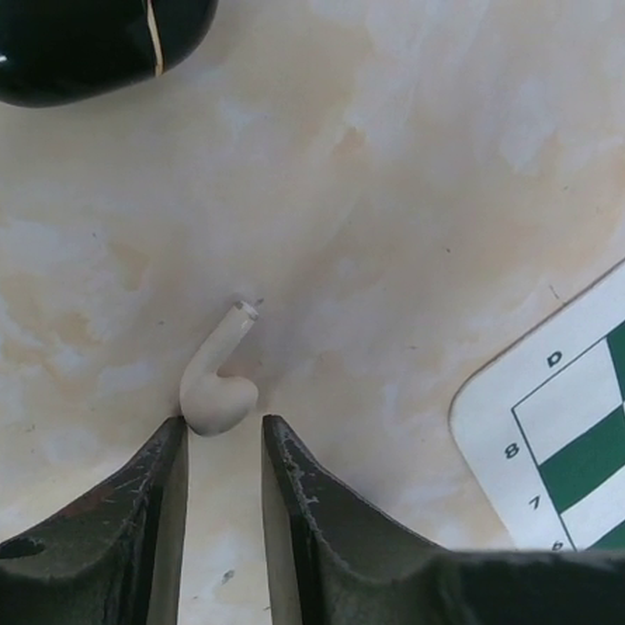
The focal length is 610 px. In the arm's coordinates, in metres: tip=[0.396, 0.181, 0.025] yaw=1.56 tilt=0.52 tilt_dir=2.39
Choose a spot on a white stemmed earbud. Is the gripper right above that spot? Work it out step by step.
White stemmed earbud: at (216, 399)
Going straight down, the gripper lands at: (218, 416)
Error right in the picture ≈ -0.001 m
Error up in the picture ≈ 0.006 m
Picture right, in the arm's axes = (cos(yaw), sin(yaw)) = (cos(1.56), sin(1.56)) = (0.011, 1.000)
Picture up, in the arm's axes = (-sin(yaw), cos(yaw)) = (-1.000, 0.011)
Move = error right × picture right + error up × picture up = -0.001 × (0.011, 1.000) + 0.006 × (-1.000, 0.011) = (-0.006, -0.001) m
New position = tip + move = (0.396, 0.181) + (-0.006, -0.001) = (0.390, 0.180) m
Distance to move = √((-0.006)² + (-0.001)²) = 0.006 m
Lined up (within 0.02 m)? 0.006 < 0.02, so yes
